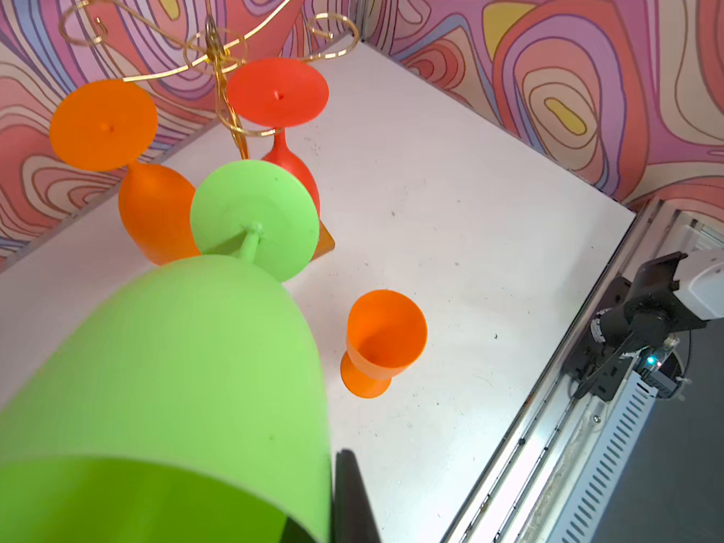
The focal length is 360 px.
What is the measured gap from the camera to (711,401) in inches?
22.89

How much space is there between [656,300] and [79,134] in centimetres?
62.9

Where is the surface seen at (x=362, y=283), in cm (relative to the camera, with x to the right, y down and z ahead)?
(-0.4, 1.9, 58.9)

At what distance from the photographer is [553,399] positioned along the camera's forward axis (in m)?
0.551

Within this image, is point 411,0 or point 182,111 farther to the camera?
point 411,0

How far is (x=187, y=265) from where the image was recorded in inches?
3.76

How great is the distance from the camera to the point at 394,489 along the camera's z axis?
46.7cm

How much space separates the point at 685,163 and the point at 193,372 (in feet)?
2.865

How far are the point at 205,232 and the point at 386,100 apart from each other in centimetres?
72.2

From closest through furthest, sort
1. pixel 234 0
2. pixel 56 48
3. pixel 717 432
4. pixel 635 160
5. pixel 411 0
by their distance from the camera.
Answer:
1. pixel 56 48
2. pixel 717 432
3. pixel 234 0
4. pixel 635 160
5. pixel 411 0

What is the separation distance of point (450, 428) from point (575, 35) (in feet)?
2.114

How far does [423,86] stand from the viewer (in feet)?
2.714

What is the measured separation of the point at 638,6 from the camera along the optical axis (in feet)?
1.960

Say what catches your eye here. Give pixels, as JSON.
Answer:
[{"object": "green wine glass", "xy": [163, 391]}, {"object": "wine glass rack", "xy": [213, 54]}]

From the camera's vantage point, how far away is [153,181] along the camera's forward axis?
0.308m

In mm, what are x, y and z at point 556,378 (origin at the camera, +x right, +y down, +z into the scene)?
(276, 146, 566)

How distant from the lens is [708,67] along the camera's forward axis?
0.596 meters
